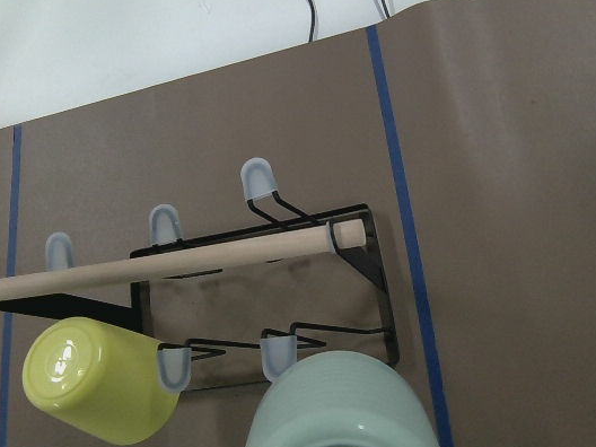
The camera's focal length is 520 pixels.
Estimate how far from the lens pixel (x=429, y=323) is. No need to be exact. 0.42 m
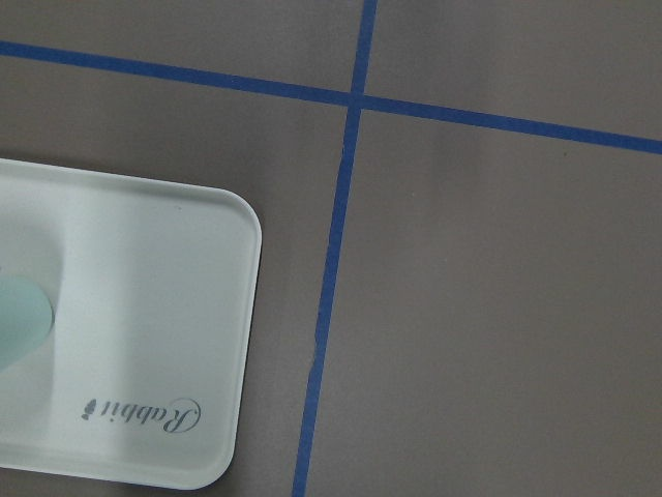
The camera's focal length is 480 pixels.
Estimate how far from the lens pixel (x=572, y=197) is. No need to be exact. 0.37 m
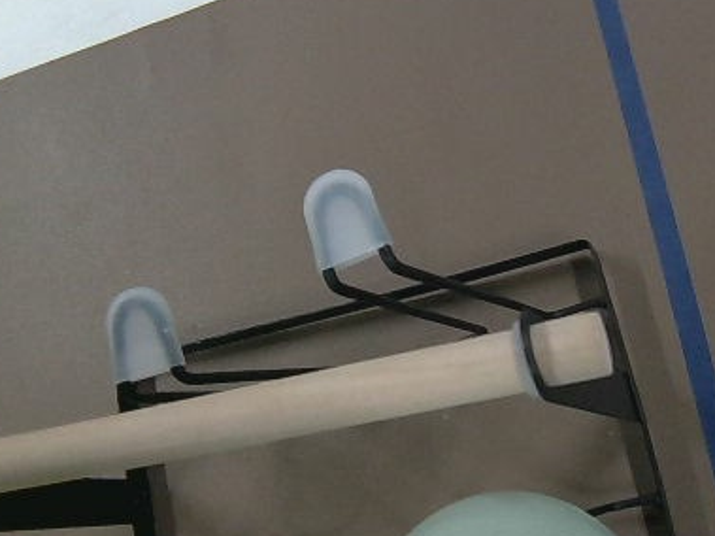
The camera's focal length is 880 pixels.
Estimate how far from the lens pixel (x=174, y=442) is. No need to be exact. 0.21 m
